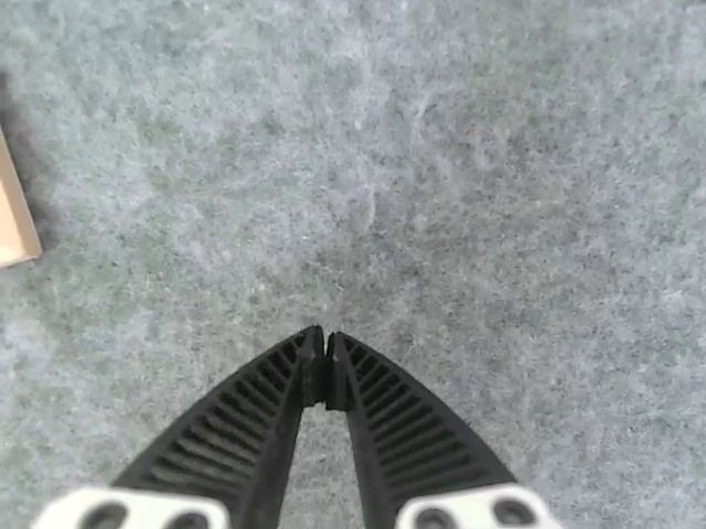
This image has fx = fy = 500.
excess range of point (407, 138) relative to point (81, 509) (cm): 8.0
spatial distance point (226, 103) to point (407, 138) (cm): 5.4
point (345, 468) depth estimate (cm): 15.3
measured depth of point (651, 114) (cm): 15.9
